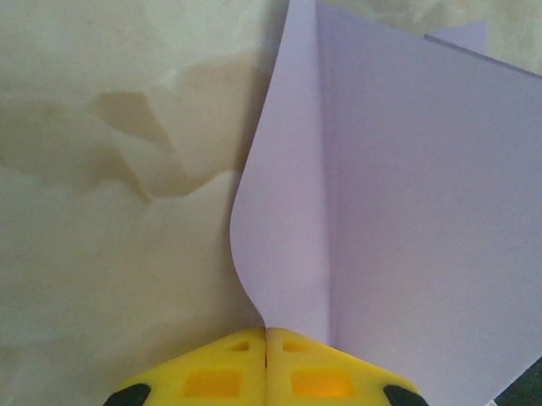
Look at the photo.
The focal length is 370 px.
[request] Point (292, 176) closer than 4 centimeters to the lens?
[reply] nope
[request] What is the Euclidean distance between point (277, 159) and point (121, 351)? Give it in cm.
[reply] 5.5 centimeters
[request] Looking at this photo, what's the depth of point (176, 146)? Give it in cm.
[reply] 7.3 centimeters
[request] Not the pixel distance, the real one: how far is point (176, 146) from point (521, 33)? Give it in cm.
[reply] 18.6 centimeters
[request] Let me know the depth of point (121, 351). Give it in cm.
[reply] 7.5 centimeters
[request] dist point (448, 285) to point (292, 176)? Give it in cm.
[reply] 5.4 centimeters
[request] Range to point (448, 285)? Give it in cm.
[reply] 10.3 centimeters
